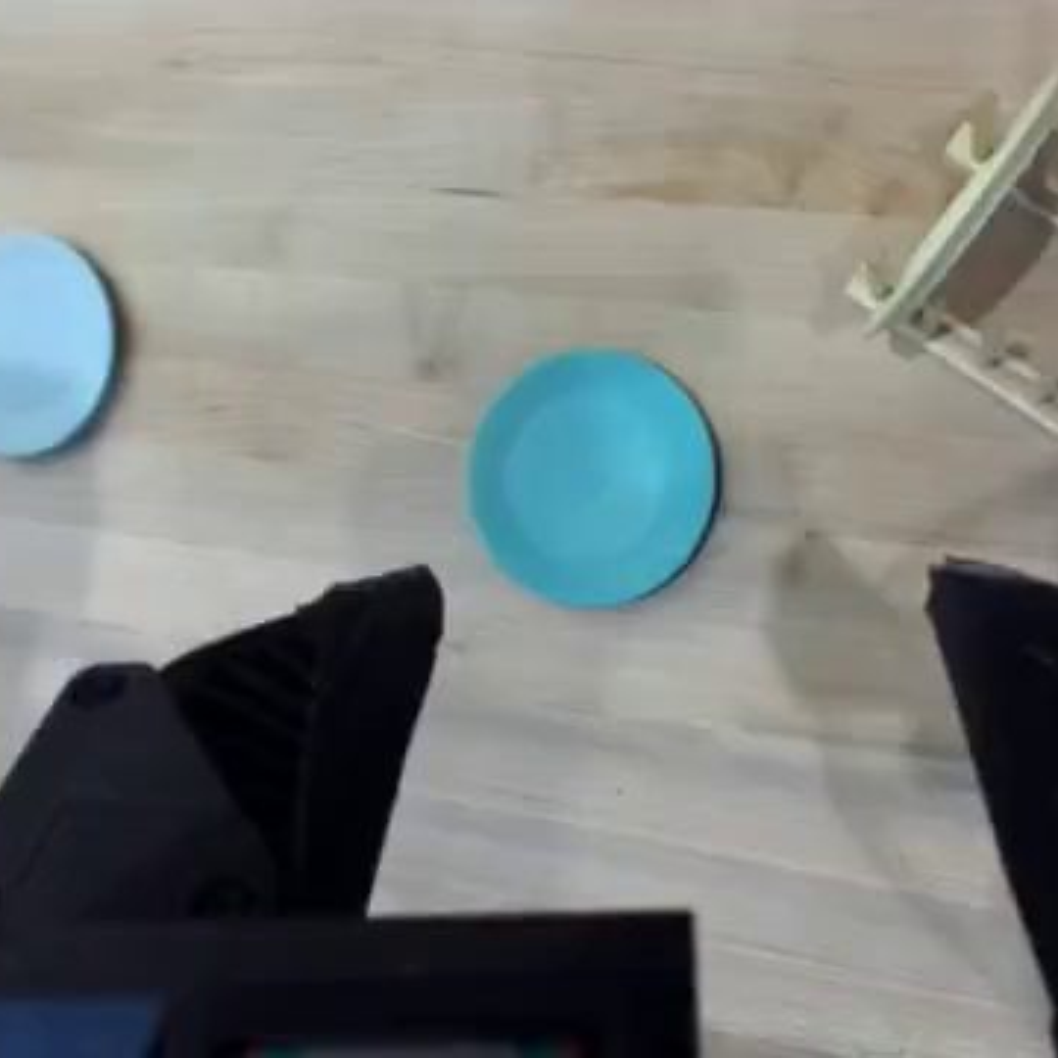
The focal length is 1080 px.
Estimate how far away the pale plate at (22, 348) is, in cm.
55.7
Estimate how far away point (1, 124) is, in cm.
56.2
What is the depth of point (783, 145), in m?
0.466
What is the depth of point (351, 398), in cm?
51.3
